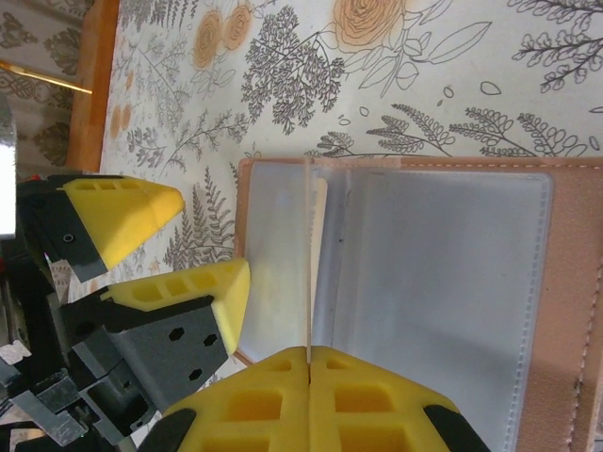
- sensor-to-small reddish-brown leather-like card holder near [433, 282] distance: 11.6 centimeters
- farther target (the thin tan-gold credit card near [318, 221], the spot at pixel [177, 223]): the spot at pixel [177, 223]
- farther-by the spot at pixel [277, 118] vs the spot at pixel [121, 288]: 5.0 centimeters
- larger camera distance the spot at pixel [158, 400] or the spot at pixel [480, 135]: the spot at pixel [158, 400]
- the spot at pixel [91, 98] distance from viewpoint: 43.9 centimeters
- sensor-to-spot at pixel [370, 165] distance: 13.9 centimeters
